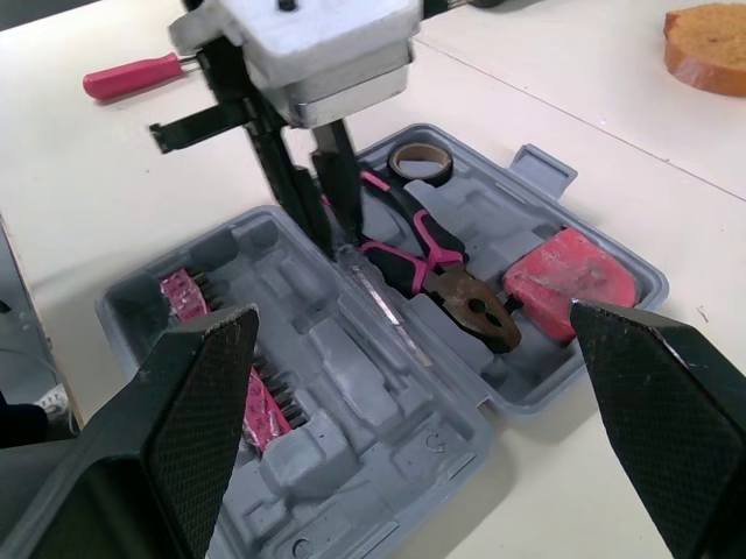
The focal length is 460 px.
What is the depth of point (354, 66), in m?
0.13
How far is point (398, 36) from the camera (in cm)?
12.4
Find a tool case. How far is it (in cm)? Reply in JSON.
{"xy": [389, 390], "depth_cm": 21.6}
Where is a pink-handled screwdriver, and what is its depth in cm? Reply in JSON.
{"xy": [107, 84], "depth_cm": 41.4}
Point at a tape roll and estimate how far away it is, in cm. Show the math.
Pixel: (413, 162)
Endpoints: (388, 159), (453, 167)
Apparent span = sqrt((453 - 388)^2 + (167 - 159)^2) = 65 px
True span ≈ 4.4 cm
Depth = focal length * true span / apparent span = 460 * 4.4 / 65 = 31.1 cm
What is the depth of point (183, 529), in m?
0.06
